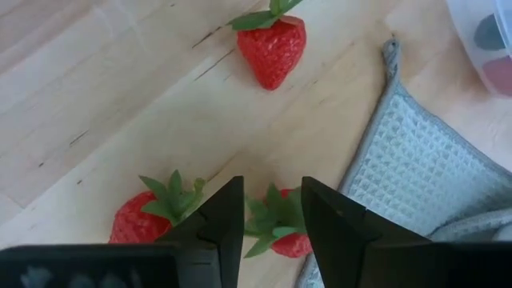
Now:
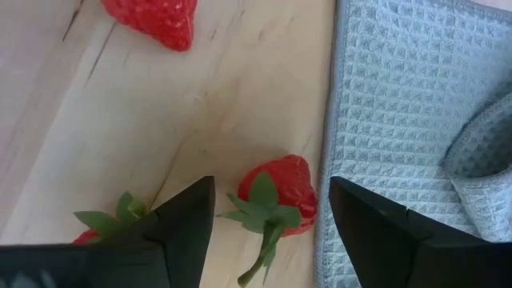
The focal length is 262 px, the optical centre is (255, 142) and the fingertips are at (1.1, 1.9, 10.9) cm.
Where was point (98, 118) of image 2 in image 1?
[187, 110]
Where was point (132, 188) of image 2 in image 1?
[186, 173]
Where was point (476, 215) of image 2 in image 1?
out of view
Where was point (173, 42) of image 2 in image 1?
[270, 82]
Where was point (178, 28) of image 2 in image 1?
[279, 76]
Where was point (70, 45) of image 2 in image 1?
[195, 53]
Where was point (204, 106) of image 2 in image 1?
[265, 133]
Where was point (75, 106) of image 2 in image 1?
[176, 95]
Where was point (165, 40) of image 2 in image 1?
[264, 78]
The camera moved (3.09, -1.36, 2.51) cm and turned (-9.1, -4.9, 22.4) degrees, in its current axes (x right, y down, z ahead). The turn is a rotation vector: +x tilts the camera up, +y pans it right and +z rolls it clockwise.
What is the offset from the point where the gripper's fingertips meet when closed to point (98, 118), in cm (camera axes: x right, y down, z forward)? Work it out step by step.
Same point in image 1: (187, 110)
Lens distortion: small
With the camera's turn undone = (187, 110) rotated by (9.1, 4.9, -22.4) degrees = (194, 93)
Shift in x = 194 − 98 = 96 px
Pixels from centre = 194 − 255 = -61 px
Depth = (focal length × move right − pixels from centre × move ahead) ÷ shift = (262 × 3.09 − (-61) × 2.51) ÷ 96 = (809.58 − (-153.11)) ÷ 96 = 962.69 ÷ 96 = 10.0 cm
Right of the camera = (x − centre x) × depth ÷ focal length = (98 − 255) × 10.0 ÷ 262 = -6.0 cm
Down from the camera = (y − centre y) × depth ÷ focal length = (118 − 142) × 10.0 ÷ 262 = -0.9 cm
Offset = (right, down, depth) − fingertips = (-6.0, -0.9, 10.0) − (1.1, 1.9, 10.9) = (-7.1, -2.8, -0.9) cm
Is that point where the fingertips would close? no
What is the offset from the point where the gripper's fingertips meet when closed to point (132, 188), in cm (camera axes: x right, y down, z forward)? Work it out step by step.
Same point in image 1: (186, 173)
Lens distortion: small
With the camera's turn undone = (186, 173) rotated by (9.1, 4.9, -22.4) degrees = (218, 151)
Shift in x = 218 − 132 = 86 px
Pixels from centre = 218 − 255 = -37 px
Depth = (focal length × move right − pixels from centre × move ahead) ÷ shift = (262 × 3.09 − (-37) × 2.51) ÷ 86 = (809.58 − (-92.87)) ÷ 86 = 902.45 ÷ 86 = 10.5 cm
Right of the camera = (x − centre x) × depth ÷ focal length = (132 − 255) × 10.5 ÷ 262 = -4.9 cm
Down from the camera = (y − centre y) × depth ÷ focal length = (188 − 142) × 10.5 ÷ 262 = 1.8 cm
Offset = (right, down, depth) − fingertips = (-4.9, 1.8, 10.5) − (1.1, 1.9, 10.9) = (-6.0, -0.1, -0.4) cm
Is that point where the fingertips would close? no
